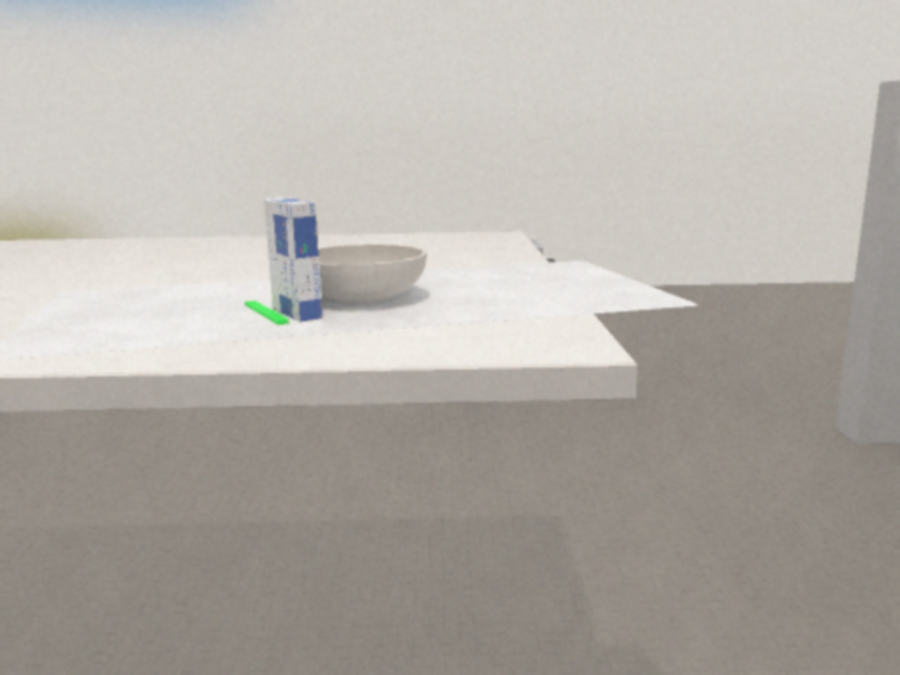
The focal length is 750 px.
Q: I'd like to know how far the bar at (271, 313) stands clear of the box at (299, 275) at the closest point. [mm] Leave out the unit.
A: 6
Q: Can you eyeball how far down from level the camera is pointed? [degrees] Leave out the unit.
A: 15
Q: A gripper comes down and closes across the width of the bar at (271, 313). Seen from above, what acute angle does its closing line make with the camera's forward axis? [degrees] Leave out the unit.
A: 58
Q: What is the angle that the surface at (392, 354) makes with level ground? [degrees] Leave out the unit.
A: 0
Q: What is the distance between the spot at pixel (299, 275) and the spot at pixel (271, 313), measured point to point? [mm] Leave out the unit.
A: 54
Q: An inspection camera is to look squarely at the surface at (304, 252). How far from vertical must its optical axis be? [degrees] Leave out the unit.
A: 89
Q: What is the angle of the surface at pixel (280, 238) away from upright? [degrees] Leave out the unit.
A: 0
